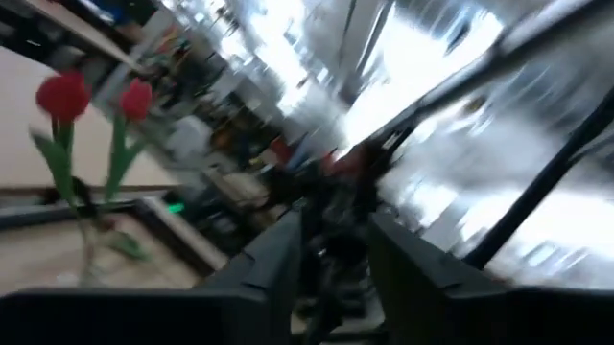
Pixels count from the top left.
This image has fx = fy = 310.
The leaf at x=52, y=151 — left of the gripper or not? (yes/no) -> yes
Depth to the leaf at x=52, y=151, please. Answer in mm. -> 279 mm
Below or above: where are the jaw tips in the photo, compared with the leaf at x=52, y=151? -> below
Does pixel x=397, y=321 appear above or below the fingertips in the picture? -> below
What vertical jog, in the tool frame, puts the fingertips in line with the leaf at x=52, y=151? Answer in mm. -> down by 20 mm
